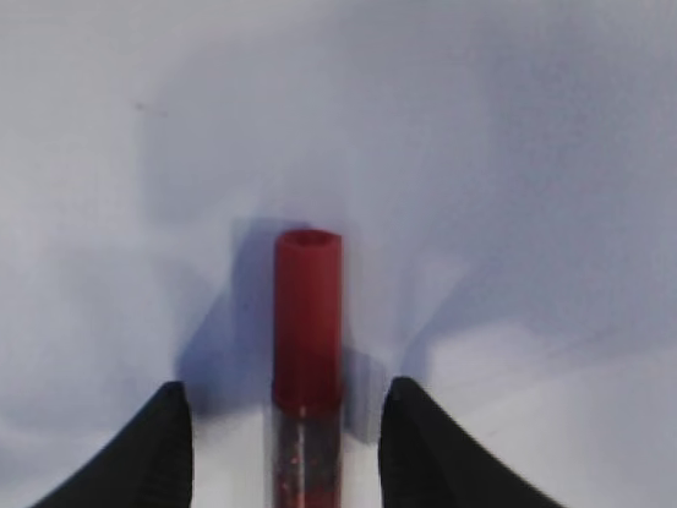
Across and up/down, how far is the red glue pen at pixel (306,369) from where the TCP is pointing (centimetres)? -> right 0.4 / up 1.2
